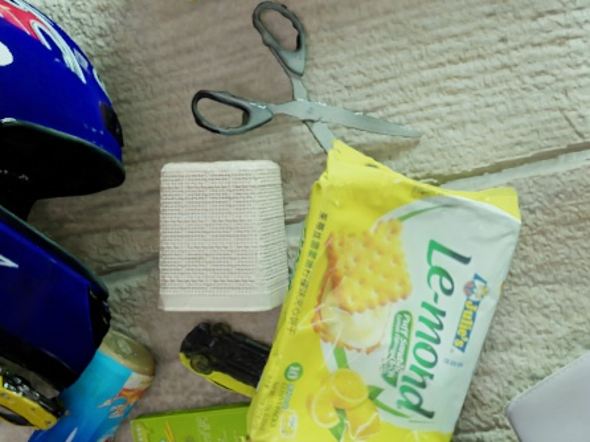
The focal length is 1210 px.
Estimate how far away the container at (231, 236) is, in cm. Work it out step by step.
Endpoints: (222, 160), (221, 313)
True span ~ 11.7 cm
Span in pixels = sqrt((222 - 221)**2 + (313 - 160)**2) = 153 px
Distance = focal length * true span / span in pixels = 1210 * 11.7 / 153 = 92.5 cm
